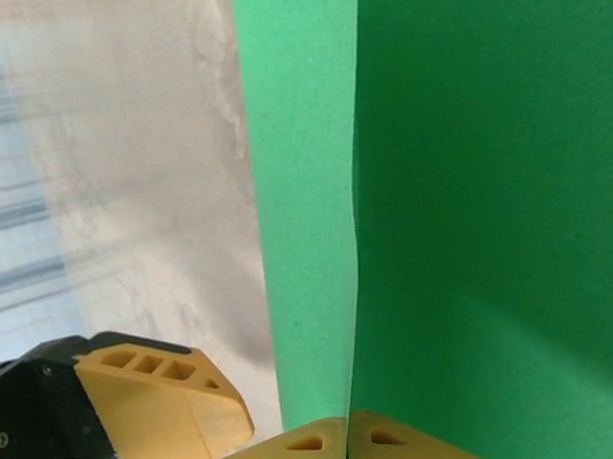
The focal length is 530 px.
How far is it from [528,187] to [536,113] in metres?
0.013

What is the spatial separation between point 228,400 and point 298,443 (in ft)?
0.331

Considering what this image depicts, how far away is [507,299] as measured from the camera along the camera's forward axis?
10.1cm

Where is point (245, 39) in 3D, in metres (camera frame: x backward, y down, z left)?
(-0.156, -0.054, 0.017)

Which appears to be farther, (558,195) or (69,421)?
(69,421)

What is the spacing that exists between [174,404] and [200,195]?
0.275ft

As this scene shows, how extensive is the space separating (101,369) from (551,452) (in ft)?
0.483

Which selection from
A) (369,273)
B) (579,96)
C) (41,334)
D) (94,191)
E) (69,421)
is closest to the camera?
(579,96)

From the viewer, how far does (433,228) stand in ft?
0.370

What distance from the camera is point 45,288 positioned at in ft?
2.154

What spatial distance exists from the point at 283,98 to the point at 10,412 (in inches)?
5.50

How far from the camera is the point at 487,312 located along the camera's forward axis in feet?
0.350

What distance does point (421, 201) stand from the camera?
0.113 meters

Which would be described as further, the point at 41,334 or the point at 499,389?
the point at 41,334

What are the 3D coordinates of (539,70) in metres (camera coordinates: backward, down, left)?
(-0.083, -0.025, -0.037)

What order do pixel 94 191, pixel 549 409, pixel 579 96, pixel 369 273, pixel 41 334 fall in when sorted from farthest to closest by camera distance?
pixel 41 334 → pixel 94 191 → pixel 369 273 → pixel 549 409 → pixel 579 96

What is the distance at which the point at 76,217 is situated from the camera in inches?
18.63

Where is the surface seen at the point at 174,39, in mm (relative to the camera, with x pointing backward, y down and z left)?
(-198, -69, 47)

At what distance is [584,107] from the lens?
0.078 metres

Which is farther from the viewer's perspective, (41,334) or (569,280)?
(41,334)

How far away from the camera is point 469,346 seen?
0.372 feet

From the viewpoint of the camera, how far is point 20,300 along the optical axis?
648mm

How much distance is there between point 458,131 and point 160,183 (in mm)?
186
